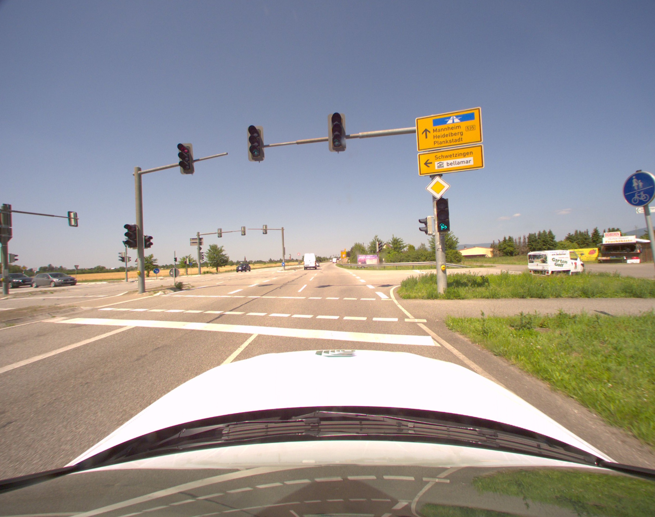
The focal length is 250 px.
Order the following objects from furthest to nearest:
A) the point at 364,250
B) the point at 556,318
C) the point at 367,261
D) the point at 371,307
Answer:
1. the point at 364,250
2. the point at 367,261
3. the point at 371,307
4. the point at 556,318

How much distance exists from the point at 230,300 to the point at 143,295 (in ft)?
19.3

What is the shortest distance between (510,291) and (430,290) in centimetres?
261

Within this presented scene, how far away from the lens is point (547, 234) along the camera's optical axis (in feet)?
247

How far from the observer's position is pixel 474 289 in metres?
10.4

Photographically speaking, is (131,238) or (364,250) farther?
(364,250)

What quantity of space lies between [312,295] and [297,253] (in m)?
45.1

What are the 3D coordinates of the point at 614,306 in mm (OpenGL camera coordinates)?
(7372, -1282, -6389)

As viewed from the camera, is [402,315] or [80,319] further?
[80,319]

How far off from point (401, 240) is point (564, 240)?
63214 millimetres

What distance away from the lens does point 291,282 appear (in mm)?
16182

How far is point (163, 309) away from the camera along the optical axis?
8063 millimetres

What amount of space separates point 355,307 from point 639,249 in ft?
120

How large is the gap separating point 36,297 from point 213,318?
16.7m

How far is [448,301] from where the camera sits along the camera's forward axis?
25.7 feet

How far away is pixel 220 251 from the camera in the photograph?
2573 inches

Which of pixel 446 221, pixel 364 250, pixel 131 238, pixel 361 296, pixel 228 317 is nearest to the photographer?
pixel 228 317

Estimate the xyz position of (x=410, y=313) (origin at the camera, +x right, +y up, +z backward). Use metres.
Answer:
(2.05, -1.47, -6.42)

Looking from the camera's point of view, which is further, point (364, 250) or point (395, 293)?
point (364, 250)

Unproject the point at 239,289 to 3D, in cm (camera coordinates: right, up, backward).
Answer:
(-500, -173, -1326)

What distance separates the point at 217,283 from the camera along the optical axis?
17.8 metres

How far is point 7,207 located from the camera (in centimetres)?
1798

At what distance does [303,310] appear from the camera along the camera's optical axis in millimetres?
7172
